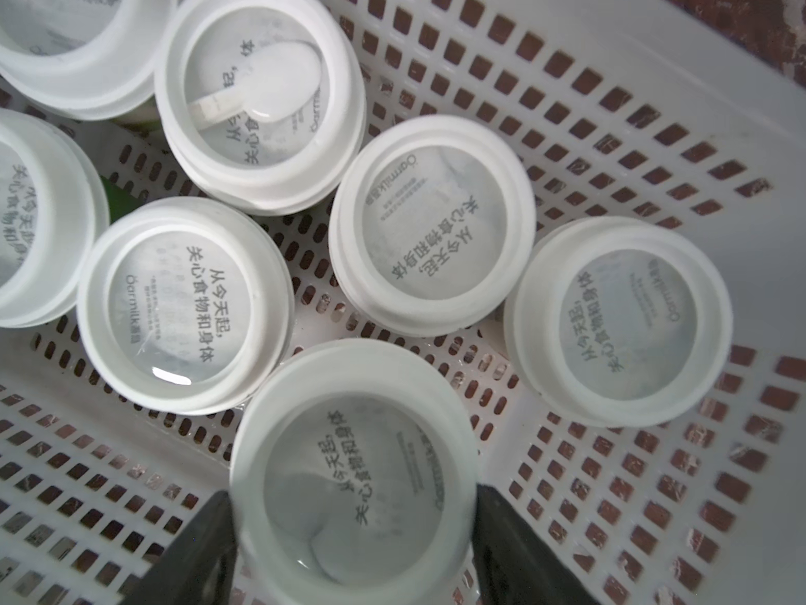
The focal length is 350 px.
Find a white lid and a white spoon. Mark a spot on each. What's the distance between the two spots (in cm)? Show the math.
White lid: pixel (433, 208), depth ≈ 12.2 cm
White spoon: pixel (278, 76), depth ≈ 11.9 cm
Difference in the image plane ≈ 6.7 cm
Depth difference = 12.2 − 11.9 = 0.3 cm
Total distance = √(difference in the image plane² + depth difference²) = √(6.7² + 0.3²) = 6.7 cm
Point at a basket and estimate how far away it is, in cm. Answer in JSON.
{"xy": [37, 485], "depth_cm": 15.4}
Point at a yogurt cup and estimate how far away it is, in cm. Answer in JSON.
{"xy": [619, 321], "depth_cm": 12.0}
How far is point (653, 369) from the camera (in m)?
0.121
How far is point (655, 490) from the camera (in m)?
0.132
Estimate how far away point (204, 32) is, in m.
0.114
